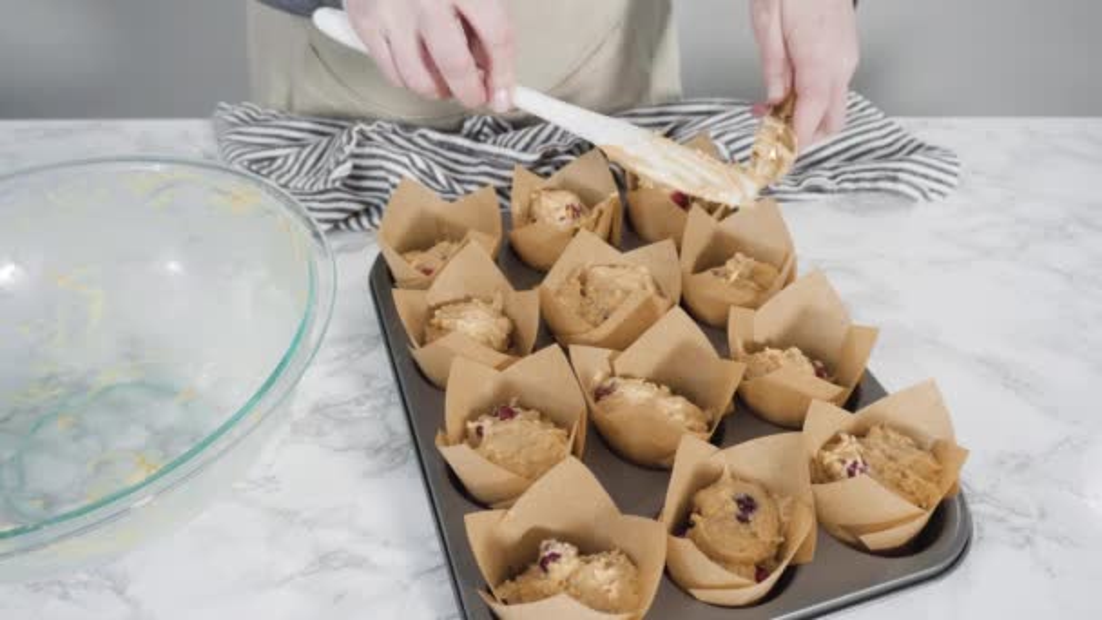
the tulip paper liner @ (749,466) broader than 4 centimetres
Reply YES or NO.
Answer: YES
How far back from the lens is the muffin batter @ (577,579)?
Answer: around 64.4 centimetres
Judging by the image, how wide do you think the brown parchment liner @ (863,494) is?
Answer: around 8.0 centimetres
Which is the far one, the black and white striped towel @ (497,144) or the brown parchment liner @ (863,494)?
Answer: the black and white striped towel
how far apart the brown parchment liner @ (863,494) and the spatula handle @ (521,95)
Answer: around 27.9 centimetres
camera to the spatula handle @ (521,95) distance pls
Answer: around 74.7 centimetres
